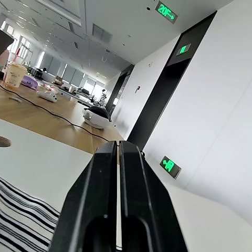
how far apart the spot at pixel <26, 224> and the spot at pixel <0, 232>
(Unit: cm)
Around 2.5 centimetres.
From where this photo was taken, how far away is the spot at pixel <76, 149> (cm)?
About 44.0 centimetres.
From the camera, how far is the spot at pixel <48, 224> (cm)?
Its depth is about 17.5 centimetres.
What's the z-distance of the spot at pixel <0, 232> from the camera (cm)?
Roughly 14.2 centimetres.
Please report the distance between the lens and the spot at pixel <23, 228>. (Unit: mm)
Around 157 millimetres.
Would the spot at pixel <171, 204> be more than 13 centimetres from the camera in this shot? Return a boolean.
False
